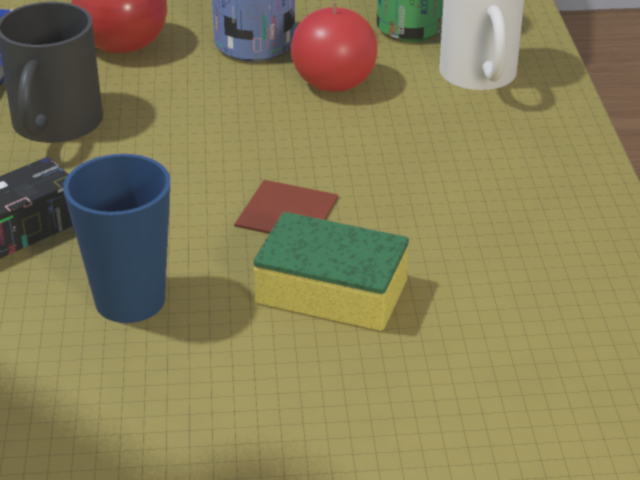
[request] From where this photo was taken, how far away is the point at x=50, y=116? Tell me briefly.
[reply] 104.9 cm, roughly.
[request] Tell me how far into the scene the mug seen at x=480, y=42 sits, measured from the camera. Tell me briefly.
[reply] Maybe 110.2 cm.
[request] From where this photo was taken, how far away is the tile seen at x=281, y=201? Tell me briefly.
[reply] Looks like 99.7 cm.
